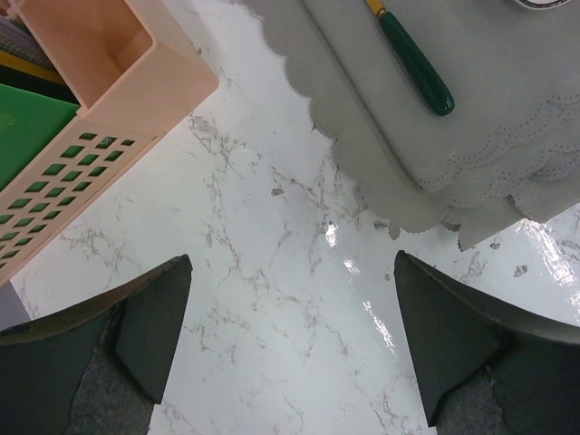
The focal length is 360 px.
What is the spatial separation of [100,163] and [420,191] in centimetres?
24.8

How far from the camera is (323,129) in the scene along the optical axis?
27.3 centimetres

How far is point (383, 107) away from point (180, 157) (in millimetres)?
171

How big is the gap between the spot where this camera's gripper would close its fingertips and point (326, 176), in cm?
14.1

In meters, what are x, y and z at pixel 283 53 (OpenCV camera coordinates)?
(-0.009, -0.128, 0.274)

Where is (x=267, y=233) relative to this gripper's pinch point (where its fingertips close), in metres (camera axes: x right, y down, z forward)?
(-0.021, -0.007, 0.144)

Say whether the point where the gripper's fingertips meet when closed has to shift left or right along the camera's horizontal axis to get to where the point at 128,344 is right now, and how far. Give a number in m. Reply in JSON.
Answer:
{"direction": "left", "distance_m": 0.042}

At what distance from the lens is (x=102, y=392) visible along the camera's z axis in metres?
0.081

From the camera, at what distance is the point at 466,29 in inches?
9.43

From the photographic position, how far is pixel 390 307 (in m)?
0.277

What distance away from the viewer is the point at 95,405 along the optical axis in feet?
0.257

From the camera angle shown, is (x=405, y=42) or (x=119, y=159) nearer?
(x=405, y=42)

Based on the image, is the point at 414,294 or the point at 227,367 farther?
the point at 227,367

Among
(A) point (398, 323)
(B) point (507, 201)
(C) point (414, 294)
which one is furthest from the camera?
(A) point (398, 323)

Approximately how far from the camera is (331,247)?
0.283 metres

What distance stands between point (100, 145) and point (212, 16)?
136 millimetres

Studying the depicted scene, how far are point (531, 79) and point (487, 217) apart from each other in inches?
3.76

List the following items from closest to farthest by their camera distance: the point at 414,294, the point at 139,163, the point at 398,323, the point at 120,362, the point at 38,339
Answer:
the point at 38,339 → the point at 120,362 → the point at 414,294 → the point at 398,323 → the point at 139,163

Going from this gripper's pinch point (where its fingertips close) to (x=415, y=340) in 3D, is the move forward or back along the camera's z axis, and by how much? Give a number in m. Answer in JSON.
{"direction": "back", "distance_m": 0.026}

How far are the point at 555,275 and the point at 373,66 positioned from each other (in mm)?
196

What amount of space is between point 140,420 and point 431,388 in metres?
0.087

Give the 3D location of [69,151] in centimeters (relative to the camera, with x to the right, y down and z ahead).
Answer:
(-15.8, -4.7, 24.6)

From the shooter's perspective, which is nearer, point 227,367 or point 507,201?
point 507,201

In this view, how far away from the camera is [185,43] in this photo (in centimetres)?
26.5

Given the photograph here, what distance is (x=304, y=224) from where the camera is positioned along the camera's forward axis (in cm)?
28.6

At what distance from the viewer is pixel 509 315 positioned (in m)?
0.082

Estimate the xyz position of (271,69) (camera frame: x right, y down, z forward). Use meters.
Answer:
(-0.019, -0.118, 0.279)
